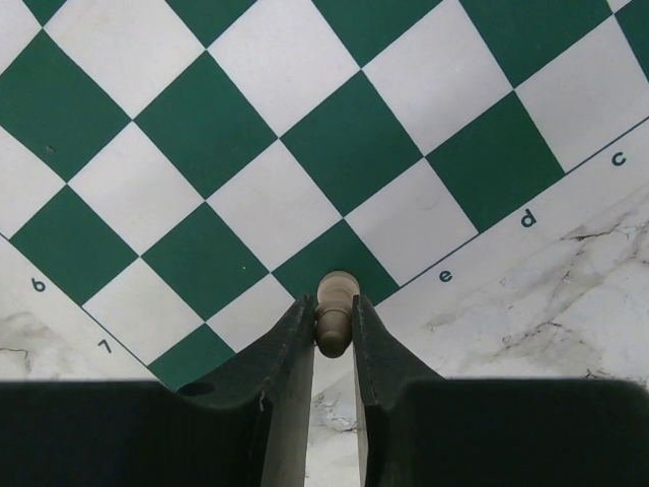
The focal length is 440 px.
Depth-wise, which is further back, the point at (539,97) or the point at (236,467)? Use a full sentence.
For the point at (539,97) versus the point at (236,467), the deeper object is the point at (539,97).
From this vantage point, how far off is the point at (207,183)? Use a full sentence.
The depth of the point at (207,183) is 17 centimetres.
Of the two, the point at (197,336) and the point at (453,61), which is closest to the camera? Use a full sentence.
Weighing the point at (197,336) against the point at (453,61) for camera distance, the nearer is the point at (453,61).
